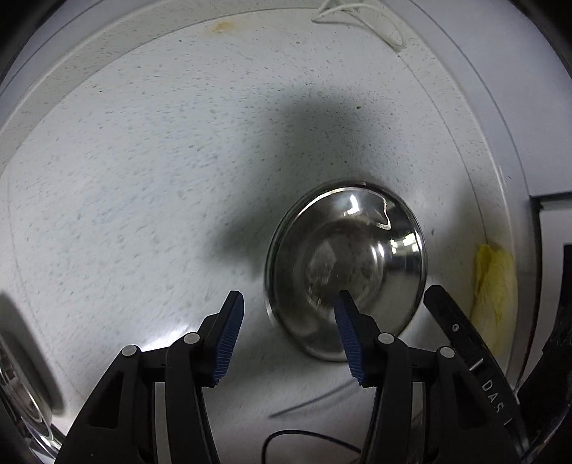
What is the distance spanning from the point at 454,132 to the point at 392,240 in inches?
6.68

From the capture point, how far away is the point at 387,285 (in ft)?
0.479

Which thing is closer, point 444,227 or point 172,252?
point 172,252

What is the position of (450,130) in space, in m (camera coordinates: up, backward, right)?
(0.121, -0.170, 0.180)

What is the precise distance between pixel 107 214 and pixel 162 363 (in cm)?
10.0

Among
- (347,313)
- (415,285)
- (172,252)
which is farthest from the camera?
(415,285)

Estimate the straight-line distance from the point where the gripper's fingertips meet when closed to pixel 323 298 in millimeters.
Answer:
25

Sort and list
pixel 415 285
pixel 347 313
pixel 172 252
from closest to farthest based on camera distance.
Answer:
pixel 347 313, pixel 172 252, pixel 415 285

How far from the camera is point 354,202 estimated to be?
0.136 meters

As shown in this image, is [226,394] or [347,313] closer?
[347,313]

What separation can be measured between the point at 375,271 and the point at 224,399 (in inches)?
5.60

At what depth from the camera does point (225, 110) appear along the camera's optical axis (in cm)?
12.0

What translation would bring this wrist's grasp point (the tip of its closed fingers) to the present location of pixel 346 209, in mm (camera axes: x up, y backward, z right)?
(54, -6, 38)

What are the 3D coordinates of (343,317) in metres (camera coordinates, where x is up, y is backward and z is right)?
(-0.037, -0.099, 0.027)

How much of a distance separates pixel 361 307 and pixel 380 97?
0.172m

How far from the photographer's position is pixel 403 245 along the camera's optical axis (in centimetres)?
14.3

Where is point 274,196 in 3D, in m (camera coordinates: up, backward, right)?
(0.026, -0.129, -0.007)

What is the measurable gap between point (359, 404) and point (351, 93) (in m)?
0.263

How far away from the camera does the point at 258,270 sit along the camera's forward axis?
0.416 feet

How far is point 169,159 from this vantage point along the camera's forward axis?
113 mm

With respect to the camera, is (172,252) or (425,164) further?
(425,164)

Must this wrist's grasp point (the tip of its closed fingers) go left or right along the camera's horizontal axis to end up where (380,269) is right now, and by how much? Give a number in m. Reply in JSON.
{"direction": "right", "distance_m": 0.067}

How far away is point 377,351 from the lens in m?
0.070

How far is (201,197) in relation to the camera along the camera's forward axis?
119 millimetres

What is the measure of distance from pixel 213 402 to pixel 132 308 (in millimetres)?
86

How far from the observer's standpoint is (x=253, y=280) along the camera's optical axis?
0.126 m

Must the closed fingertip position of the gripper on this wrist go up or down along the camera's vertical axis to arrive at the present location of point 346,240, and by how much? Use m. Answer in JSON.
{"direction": "up", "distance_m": 0.034}
